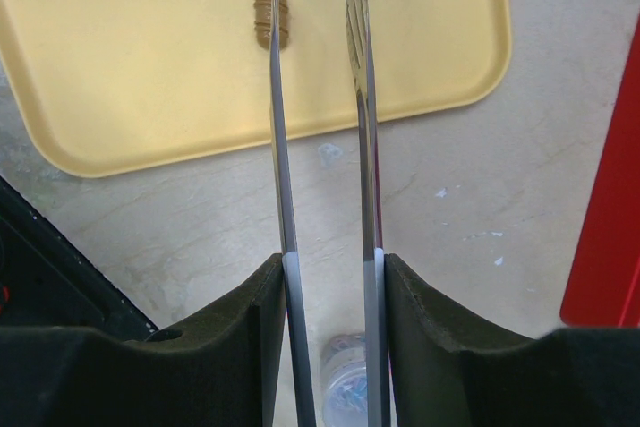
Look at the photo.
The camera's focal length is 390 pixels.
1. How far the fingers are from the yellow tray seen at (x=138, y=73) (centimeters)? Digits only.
19.0
